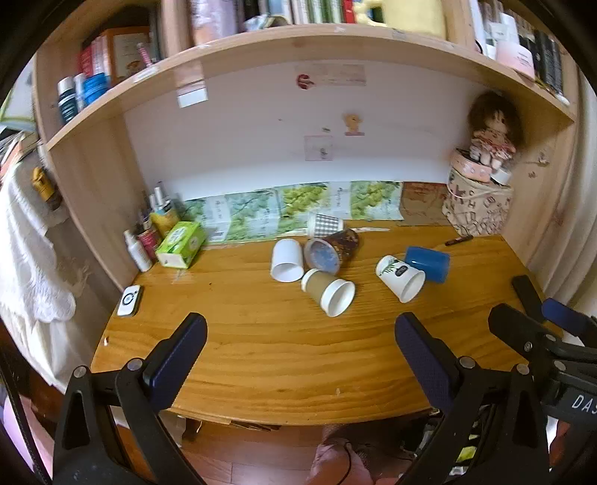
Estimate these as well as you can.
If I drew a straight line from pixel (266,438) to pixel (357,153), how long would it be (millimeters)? 1120 millimeters.
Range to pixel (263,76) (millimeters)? 426 millimeters.
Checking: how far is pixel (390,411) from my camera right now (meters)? 0.260 meters.
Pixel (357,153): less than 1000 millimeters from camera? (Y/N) Y.
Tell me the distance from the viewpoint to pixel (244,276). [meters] 0.512 meters.
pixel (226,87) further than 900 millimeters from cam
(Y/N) N.
